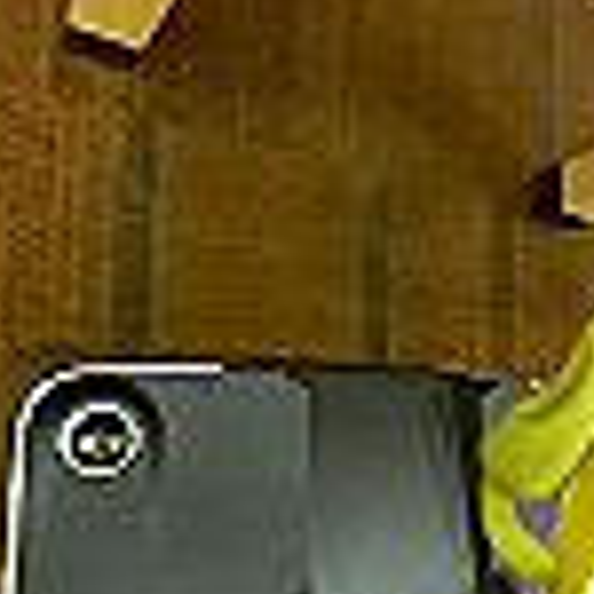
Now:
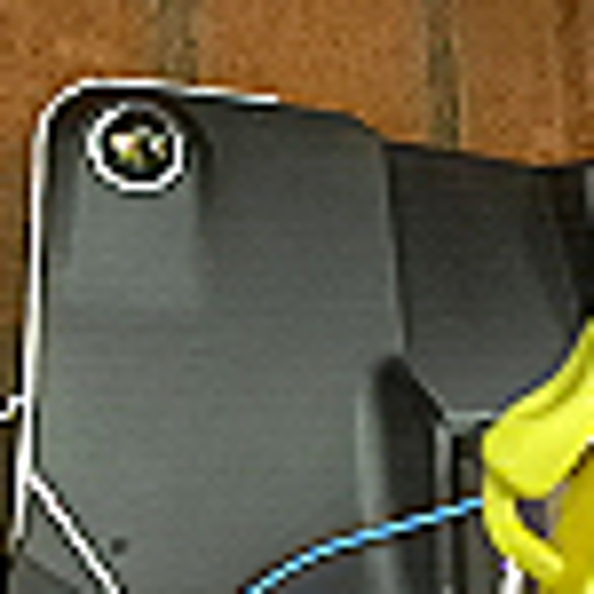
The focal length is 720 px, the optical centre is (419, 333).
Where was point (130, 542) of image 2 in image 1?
out of view
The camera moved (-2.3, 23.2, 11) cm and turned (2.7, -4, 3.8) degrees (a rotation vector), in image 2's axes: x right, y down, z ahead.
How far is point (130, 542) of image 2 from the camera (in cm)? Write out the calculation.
Match in image 1: out of view, so can't triangulate
Depth: about 38.6 cm
